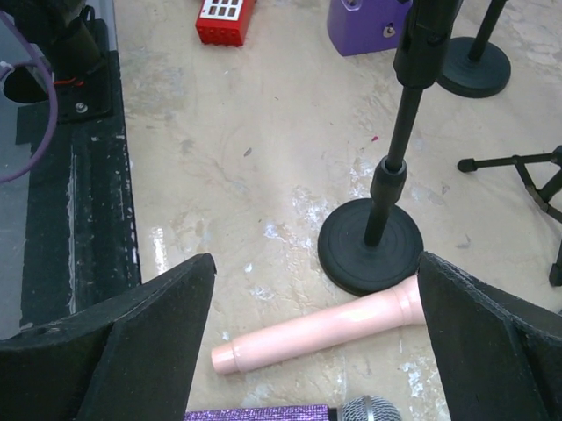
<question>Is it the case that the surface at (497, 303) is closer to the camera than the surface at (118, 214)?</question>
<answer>yep</answer>
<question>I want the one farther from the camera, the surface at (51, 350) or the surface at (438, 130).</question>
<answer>the surface at (438, 130)</answer>
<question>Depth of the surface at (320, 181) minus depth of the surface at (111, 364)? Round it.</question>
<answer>36 centimeters</answer>
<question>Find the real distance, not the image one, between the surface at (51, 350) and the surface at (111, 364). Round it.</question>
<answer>2 centimeters</answer>
